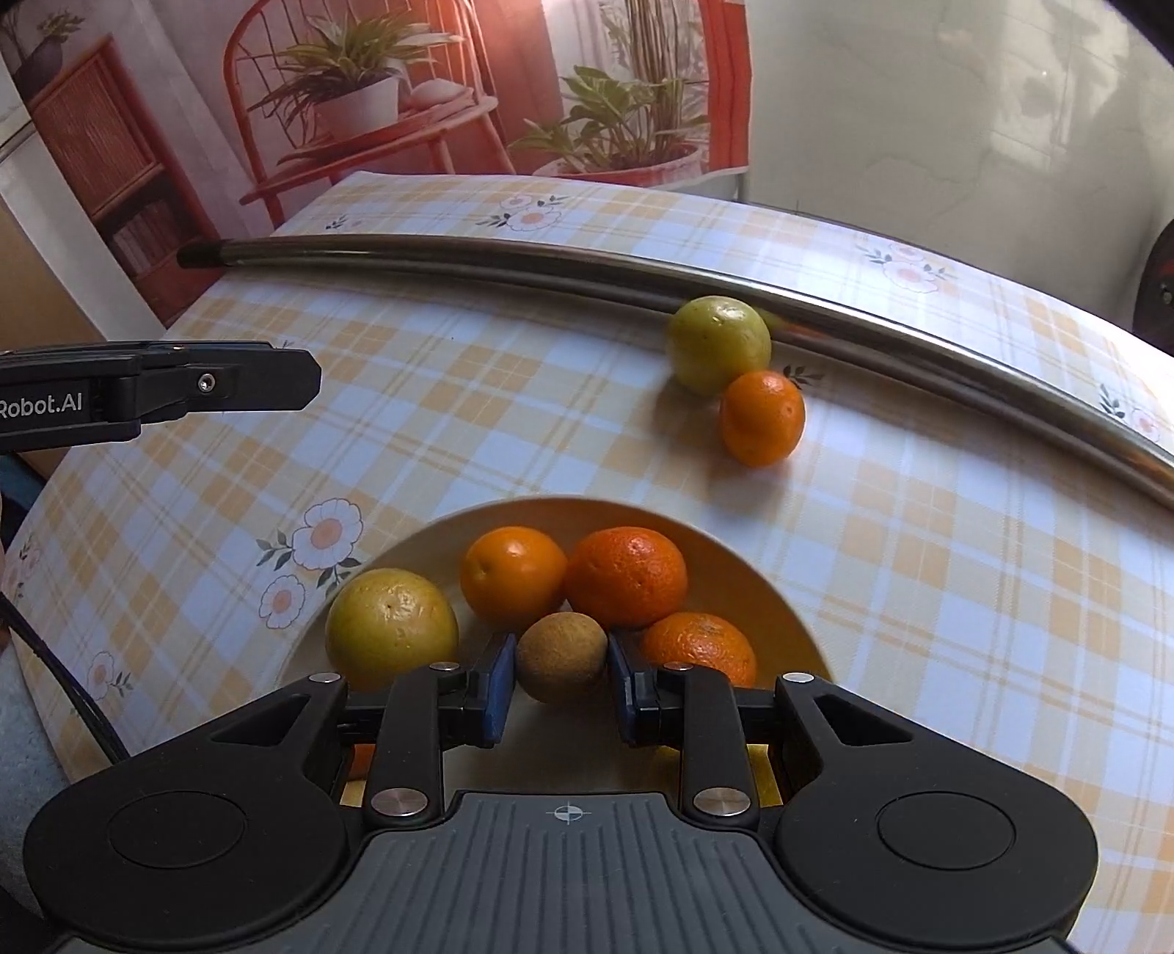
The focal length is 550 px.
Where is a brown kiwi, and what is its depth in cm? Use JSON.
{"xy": [562, 657], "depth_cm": 12.6}
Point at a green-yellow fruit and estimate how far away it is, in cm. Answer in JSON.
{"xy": [720, 343], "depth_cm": 21.3}
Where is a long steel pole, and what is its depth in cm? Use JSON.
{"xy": [588, 268], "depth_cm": 27.3}
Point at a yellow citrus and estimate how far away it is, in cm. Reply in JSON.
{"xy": [389, 628], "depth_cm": 16.0}
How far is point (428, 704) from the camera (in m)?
0.082
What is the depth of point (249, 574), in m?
0.234
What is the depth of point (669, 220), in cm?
33.2
